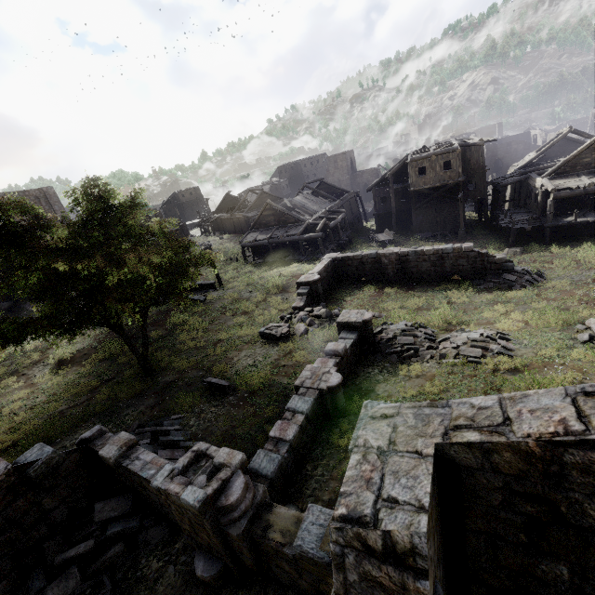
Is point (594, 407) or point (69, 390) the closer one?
point (594, 407)

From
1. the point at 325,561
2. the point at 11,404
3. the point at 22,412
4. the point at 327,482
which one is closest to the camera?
the point at 325,561

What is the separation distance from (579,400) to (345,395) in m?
10.1

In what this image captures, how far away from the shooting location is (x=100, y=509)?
26.7 feet

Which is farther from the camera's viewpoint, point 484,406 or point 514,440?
point 484,406

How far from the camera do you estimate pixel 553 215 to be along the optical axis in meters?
25.6

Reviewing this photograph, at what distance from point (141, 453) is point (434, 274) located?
20478 mm

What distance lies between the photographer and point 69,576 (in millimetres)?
7211

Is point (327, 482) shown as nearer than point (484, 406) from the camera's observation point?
No

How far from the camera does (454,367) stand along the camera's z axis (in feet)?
39.2

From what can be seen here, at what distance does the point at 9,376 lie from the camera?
17.8 metres

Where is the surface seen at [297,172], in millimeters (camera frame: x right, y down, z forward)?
(-118, -31865, 75812)

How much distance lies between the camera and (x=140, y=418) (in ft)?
40.7

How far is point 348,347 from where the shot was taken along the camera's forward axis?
13086 millimetres

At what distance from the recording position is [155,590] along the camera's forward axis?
6.76m

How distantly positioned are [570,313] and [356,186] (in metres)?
55.8

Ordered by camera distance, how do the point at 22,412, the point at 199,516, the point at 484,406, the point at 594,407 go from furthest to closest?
1. the point at 22,412
2. the point at 199,516
3. the point at 484,406
4. the point at 594,407

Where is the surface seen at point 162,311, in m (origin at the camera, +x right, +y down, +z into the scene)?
(-10.42, 1.11, 22.92)

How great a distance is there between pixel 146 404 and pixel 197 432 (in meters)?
3.45

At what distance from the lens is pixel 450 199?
32.9 metres

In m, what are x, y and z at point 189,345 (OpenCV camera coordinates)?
(-6.76, 2.99, 18.56)

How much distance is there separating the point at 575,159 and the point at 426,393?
87.5 feet

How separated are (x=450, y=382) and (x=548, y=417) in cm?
975
